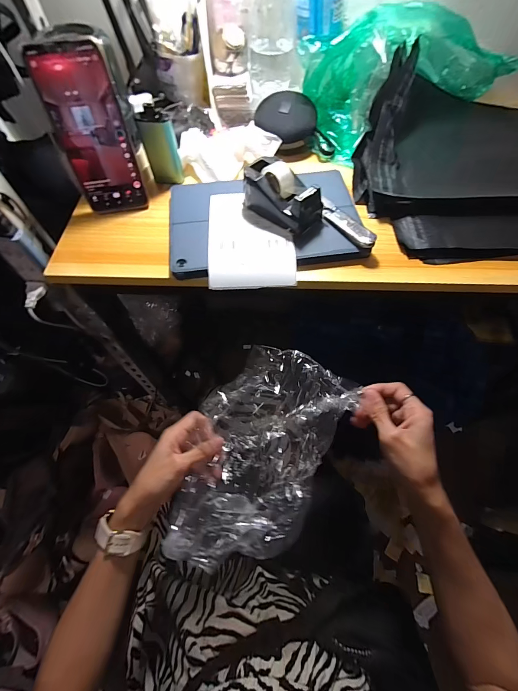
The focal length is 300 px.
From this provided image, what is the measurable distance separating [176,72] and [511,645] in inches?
30.82

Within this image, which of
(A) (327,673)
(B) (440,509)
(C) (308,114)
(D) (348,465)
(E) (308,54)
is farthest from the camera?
(D) (348,465)

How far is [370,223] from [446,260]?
10.4 centimetres

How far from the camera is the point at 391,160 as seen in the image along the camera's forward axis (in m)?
0.414

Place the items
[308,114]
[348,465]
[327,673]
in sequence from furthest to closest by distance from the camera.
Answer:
[348,465] → [308,114] → [327,673]

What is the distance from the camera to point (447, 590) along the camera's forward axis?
30.3 cm

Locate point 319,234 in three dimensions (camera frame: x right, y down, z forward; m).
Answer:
(0.075, -0.136, 0.369)

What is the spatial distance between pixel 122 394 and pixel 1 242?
0.618m

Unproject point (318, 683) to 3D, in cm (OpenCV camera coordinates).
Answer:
(6.7, 37.5, 34.1)

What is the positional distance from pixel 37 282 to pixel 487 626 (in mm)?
646

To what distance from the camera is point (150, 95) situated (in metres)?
0.439

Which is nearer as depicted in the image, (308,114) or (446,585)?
(446,585)

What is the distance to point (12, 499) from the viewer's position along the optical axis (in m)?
0.674

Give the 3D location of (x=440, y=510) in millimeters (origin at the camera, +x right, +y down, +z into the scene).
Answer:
(176, 160, 296)

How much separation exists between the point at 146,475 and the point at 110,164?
37.4 cm

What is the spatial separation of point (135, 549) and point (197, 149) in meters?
0.516

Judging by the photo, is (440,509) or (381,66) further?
(381,66)

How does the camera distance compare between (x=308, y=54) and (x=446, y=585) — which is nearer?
(x=446, y=585)

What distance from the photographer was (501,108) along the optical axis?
505 mm

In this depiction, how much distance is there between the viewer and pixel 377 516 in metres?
0.817

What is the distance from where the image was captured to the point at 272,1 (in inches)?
16.37

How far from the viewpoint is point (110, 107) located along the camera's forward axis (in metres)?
0.334

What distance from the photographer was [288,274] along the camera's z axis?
0.351 meters
